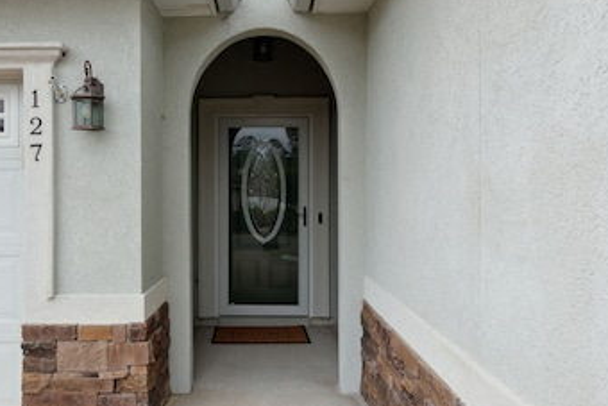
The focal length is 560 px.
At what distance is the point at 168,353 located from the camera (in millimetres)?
3907

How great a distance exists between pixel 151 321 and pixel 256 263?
2.54 m

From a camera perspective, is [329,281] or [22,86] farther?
[329,281]

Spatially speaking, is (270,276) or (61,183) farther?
(270,276)

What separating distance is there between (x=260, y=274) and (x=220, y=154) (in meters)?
1.33

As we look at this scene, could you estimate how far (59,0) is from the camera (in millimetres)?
3231

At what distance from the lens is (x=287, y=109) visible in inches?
229

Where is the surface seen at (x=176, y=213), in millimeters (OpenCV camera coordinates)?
(-918, 74, 3939)

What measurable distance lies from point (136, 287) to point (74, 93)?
1192 millimetres

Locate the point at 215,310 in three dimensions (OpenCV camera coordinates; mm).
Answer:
(-940, 1117, 5853)

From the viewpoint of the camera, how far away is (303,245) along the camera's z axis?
5931 mm

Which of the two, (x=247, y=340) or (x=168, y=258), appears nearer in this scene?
(x=168, y=258)

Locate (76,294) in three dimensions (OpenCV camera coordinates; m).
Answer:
(-1.37, 0.54, 3.28)

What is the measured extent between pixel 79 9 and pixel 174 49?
0.77 metres

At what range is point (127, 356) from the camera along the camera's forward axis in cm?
328

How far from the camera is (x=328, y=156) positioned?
19.4ft

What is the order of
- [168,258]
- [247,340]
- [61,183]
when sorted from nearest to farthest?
1. [61,183]
2. [168,258]
3. [247,340]

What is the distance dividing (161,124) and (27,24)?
1061mm

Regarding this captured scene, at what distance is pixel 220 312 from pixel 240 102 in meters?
2.20

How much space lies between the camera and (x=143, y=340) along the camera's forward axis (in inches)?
130

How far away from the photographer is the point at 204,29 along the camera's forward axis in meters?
3.87

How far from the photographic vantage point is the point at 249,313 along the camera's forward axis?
5900mm

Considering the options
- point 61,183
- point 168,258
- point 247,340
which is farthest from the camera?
point 247,340
